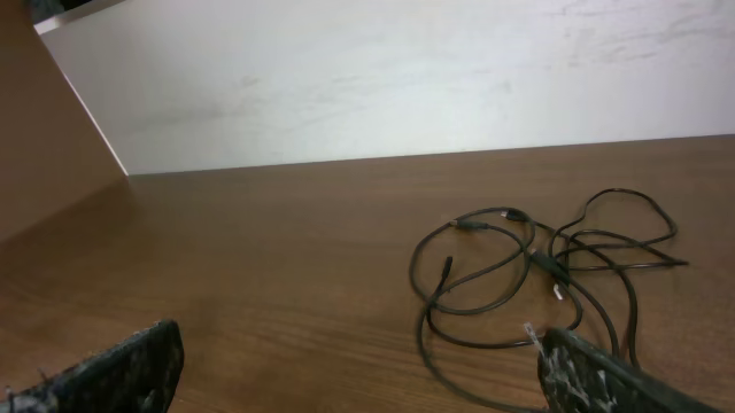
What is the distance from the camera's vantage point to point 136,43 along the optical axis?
75.5 cm

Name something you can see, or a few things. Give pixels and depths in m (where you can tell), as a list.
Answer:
- brown side panel (47, 137): 0.840 m
- cables (536, 255)

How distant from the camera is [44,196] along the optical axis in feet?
2.719

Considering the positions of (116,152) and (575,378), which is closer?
(575,378)

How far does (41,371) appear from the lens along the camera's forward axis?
385 millimetres

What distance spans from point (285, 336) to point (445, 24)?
46.8 cm

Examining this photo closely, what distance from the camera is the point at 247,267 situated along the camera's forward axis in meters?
0.467

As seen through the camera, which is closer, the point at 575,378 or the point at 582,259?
the point at 575,378

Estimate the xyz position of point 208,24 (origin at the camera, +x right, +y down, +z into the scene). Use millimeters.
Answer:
(-284, -330, 675)

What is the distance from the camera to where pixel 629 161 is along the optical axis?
1.555 feet

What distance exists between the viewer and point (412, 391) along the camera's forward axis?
0.271 metres

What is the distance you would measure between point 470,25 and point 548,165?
225 mm

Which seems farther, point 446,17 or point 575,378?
point 446,17

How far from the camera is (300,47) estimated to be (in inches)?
25.00

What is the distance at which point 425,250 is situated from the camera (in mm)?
414

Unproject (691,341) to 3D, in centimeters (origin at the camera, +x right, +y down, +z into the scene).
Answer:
(22.5, 9.3, 25.4)

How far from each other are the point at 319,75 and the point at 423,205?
0.314 m

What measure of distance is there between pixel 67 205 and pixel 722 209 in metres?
1.163
